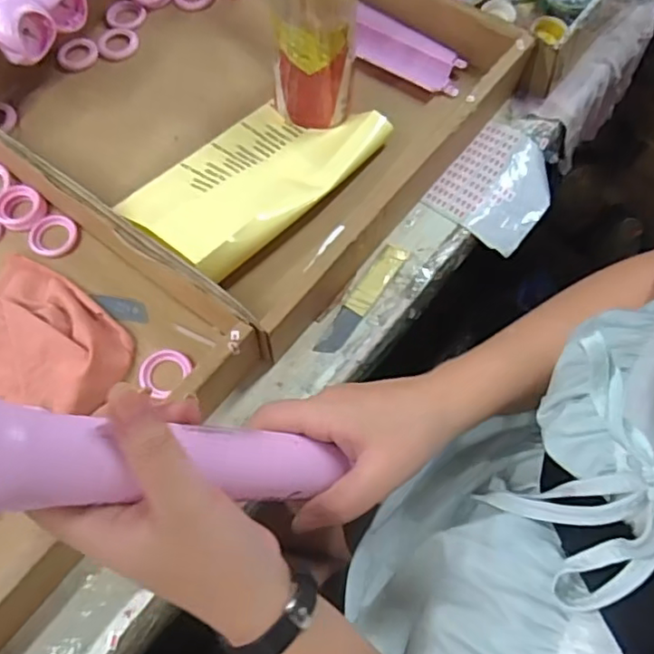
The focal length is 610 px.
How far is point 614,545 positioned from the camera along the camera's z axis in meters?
0.24

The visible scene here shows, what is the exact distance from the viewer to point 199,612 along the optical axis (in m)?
0.26

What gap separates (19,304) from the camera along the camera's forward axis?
446 mm

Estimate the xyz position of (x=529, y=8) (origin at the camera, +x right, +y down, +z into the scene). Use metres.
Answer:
(0.193, -0.304, 0.596)

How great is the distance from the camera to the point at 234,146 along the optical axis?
50.9 cm

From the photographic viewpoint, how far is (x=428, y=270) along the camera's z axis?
48.4 cm

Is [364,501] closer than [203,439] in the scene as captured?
No

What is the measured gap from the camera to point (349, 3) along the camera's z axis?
0.49 m

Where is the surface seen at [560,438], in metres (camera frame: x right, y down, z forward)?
(0.115, 0.055, 0.302)

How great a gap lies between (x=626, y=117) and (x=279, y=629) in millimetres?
859

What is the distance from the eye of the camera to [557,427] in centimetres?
30.3

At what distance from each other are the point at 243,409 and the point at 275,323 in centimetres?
7.2

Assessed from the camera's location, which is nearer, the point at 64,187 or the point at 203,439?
the point at 203,439

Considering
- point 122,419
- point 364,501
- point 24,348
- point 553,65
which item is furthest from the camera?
point 553,65

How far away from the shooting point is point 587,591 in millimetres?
253

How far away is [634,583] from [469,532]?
0.307ft

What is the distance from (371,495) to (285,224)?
8.88 inches

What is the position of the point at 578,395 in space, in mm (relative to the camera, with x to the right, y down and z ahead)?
(124, 34, 303)

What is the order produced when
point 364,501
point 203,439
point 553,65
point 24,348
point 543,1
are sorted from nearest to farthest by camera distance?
point 203,439, point 364,501, point 24,348, point 553,65, point 543,1

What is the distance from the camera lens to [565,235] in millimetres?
1007

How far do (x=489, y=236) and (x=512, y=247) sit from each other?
2.1 centimetres

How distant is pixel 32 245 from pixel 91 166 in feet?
0.29

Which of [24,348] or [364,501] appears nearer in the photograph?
[364,501]
